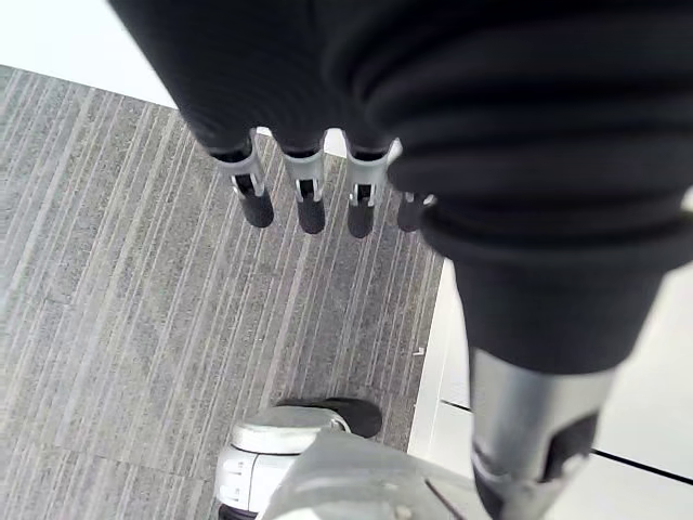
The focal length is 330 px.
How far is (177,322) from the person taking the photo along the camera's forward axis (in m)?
0.59

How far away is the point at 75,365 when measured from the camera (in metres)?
0.56

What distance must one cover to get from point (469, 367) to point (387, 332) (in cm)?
54.3

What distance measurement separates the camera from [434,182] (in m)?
0.06

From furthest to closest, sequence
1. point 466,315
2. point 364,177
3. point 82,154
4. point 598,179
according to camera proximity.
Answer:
1. point 82,154
2. point 364,177
3. point 466,315
4. point 598,179

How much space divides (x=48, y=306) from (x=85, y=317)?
2.69 inches

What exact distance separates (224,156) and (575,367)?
0.13 m

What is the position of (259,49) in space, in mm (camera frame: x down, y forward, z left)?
(-40, 59, 18)

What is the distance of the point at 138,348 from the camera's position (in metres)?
0.57

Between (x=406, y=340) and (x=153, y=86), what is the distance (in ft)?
2.26

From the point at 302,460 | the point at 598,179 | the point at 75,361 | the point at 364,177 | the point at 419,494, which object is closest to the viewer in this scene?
the point at 598,179

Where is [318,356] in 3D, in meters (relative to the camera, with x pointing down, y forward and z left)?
(0.163, 0.603, 0.073)

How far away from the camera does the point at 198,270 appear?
60.9cm

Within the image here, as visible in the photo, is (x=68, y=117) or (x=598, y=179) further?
(x=68, y=117)

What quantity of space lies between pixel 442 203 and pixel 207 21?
52 millimetres

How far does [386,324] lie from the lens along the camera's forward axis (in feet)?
2.04

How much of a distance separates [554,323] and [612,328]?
12 millimetres

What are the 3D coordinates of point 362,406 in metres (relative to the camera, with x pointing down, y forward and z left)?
(0.248, 0.587, -0.007)

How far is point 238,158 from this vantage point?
0.13m

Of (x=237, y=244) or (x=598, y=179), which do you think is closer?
(x=598, y=179)

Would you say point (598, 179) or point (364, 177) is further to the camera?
point (364, 177)

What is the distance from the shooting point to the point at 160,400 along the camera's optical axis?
1.852 ft

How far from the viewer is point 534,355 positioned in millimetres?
70
